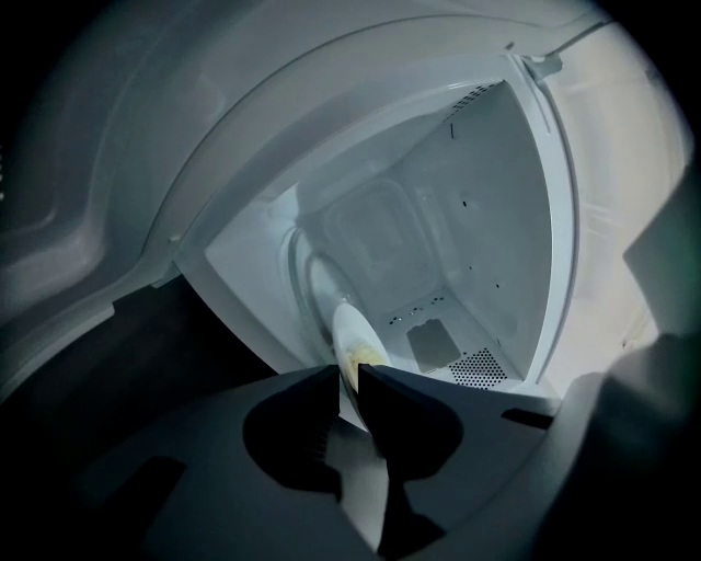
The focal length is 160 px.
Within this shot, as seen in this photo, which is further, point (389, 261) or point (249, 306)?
point (389, 261)

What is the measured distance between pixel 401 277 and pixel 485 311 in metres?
0.177

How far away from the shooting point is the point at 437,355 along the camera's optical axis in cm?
23.8

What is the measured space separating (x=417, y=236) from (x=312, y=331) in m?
0.281

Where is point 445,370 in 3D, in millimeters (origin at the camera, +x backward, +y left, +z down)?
(-210, -142, 130)

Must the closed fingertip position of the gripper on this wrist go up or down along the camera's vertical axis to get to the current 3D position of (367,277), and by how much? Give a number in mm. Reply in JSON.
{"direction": "up", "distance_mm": 66}

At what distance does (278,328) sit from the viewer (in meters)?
0.112

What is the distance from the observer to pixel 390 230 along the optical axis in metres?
0.313

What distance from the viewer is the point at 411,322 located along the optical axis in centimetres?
32.7

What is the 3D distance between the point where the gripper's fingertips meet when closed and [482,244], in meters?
0.207

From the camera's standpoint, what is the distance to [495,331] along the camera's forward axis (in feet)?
0.642

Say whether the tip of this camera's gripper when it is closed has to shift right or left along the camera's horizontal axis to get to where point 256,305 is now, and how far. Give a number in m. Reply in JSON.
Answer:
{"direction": "left", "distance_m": 0.071}

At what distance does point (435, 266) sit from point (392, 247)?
0.354 feet

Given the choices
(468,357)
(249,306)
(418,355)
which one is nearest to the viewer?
(249,306)

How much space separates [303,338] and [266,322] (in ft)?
0.112

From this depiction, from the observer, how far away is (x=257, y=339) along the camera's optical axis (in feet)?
0.344

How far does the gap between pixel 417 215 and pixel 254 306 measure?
12.16 inches

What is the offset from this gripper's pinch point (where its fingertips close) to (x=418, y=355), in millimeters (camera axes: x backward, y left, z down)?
(-148, -111, 69)

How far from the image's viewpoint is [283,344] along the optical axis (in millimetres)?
111

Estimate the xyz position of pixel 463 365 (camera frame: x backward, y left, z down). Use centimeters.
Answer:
(-20.0, -16.7, 12.0)

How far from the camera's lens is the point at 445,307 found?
12.10 inches

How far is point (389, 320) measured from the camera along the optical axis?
365 millimetres

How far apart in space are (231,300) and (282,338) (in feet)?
0.142

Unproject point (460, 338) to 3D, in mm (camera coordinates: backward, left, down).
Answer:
(-236, -183, 90)

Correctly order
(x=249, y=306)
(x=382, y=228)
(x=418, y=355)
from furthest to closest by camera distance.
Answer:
(x=382, y=228) > (x=418, y=355) > (x=249, y=306)

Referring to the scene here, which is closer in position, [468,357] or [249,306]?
[249,306]

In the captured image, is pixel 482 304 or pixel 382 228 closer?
pixel 482 304
